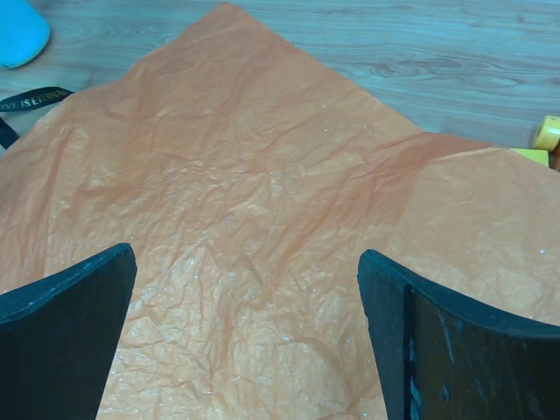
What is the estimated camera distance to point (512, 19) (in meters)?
0.38

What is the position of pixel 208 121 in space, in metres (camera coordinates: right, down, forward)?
(-0.078, -0.096, 0.404)

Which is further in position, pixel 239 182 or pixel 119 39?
pixel 119 39

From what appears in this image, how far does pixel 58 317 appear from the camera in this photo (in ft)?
0.30

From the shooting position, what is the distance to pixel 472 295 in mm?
245

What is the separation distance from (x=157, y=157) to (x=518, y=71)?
0.36 m

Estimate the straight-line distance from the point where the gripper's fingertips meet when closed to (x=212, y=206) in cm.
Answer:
21.1

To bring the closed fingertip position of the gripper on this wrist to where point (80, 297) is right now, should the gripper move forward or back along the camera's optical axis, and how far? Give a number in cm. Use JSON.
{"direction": "back", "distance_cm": 4.7}

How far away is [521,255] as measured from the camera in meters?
0.24

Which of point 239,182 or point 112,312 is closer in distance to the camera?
point 112,312

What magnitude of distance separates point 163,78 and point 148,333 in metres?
0.30

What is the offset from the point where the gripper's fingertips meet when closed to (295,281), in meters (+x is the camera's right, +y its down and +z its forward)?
(0.026, 0.039, 0.148)

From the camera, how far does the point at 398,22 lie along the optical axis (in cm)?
41.0

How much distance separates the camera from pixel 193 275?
0.33 m

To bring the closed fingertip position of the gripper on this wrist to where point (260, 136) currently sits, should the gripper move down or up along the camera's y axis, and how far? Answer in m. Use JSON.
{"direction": "up", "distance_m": 0.092}

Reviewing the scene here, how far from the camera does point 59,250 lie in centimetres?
36.5

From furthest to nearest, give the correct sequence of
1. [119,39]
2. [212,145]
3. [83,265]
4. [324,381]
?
1. [119,39]
2. [212,145]
3. [324,381]
4. [83,265]

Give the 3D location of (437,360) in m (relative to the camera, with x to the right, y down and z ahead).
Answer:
(0.034, 0.032, 0.083)

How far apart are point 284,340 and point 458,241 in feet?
0.46

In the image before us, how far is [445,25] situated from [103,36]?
453 mm

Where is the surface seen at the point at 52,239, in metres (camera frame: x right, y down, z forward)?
(-0.233, 0.030, 0.372)

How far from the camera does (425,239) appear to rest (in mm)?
270

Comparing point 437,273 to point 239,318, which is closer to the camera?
point 437,273

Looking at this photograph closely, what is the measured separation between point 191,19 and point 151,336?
0.41 metres

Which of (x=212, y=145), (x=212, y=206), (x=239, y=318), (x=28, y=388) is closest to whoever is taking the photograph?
(x=28, y=388)

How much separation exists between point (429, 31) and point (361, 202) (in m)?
0.21

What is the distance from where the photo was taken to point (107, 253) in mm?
128
